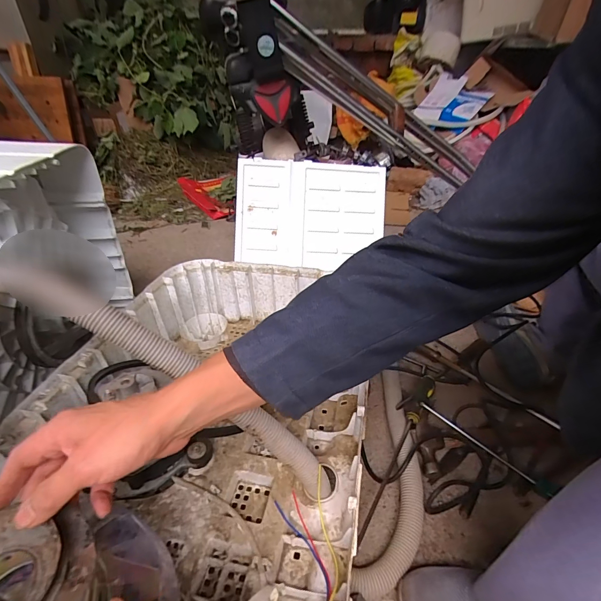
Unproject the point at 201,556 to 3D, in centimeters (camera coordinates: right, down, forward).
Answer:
(-11.8, 30.5, 41.8)

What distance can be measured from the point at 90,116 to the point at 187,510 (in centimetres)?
149.5

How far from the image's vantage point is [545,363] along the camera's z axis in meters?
0.678

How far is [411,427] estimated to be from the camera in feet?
2.011

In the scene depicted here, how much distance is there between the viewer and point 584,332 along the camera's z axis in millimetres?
642

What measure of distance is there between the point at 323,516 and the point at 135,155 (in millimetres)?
1461

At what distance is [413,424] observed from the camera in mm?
610

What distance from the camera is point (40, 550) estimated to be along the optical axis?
265 mm

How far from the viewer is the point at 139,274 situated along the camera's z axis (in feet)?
3.435

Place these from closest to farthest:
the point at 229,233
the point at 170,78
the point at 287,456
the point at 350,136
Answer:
the point at 287,456 → the point at 229,233 → the point at 170,78 → the point at 350,136

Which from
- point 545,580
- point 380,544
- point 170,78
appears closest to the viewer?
point 545,580

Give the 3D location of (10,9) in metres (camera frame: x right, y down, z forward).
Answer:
(-0.951, -0.955, 1.153)

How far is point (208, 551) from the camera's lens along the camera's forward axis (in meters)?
0.431

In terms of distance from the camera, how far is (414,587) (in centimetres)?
42.4

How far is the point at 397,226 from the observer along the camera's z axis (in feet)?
4.232

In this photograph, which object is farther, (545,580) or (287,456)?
(287,456)

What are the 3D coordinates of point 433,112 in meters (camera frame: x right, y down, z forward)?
(0.593, -0.836, 1.564)

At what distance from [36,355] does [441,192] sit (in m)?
1.401

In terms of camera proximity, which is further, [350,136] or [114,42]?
[350,136]

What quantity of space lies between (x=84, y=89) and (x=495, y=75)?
169.4 centimetres

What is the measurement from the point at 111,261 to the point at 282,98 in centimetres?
48.5

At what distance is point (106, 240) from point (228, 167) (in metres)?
1.098

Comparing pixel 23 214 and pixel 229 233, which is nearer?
pixel 23 214
